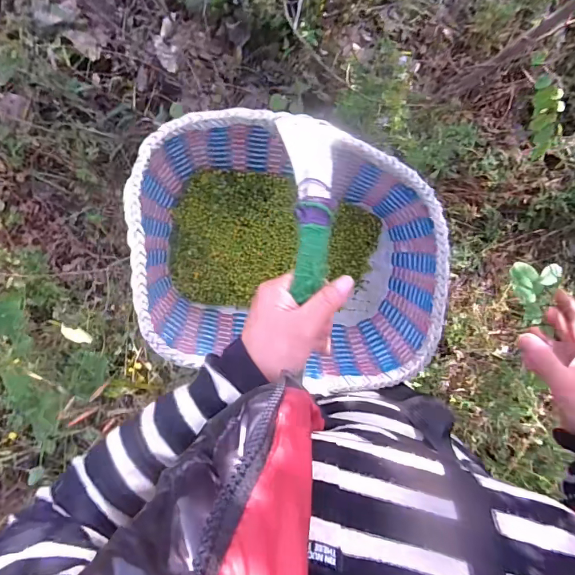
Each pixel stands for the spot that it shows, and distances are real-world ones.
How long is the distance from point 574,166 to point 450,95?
615 mm

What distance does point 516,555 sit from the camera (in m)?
0.21

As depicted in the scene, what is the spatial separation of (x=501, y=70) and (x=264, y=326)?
149.3cm

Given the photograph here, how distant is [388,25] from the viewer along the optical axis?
1.42m

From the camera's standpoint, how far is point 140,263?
0.41 metres

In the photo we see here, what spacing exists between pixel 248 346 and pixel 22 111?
1019mm

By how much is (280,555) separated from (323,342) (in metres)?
0.22

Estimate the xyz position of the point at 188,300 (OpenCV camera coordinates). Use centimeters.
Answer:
(-13.0, 1.8, 55.7)

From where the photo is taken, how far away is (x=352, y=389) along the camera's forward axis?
0.45 m

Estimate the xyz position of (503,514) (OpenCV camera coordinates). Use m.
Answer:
(0.118, 0.124, 0.232)

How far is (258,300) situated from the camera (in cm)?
32.3

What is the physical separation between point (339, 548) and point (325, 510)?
0.02 metres

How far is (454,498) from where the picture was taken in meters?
0.24

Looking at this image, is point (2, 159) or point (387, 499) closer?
point (387, 499)

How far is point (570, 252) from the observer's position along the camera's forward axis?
174.4cm

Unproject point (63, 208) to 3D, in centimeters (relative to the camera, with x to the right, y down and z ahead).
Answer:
(-56.7, -20.1, 107.4)

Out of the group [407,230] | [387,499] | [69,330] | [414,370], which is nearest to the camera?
[387,499]

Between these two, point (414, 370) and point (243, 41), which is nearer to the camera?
point (414, 370)

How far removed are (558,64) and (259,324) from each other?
70.30 inches

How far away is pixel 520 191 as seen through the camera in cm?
151.8

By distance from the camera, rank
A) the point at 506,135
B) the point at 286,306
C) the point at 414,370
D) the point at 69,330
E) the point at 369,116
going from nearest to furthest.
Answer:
1. the point at 286,306
2. the point at 414,370
3. the point at 69,330
4. the point at 369,116
5. the point at 506,135

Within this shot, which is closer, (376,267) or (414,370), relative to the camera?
(414,370)

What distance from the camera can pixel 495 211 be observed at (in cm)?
150.9
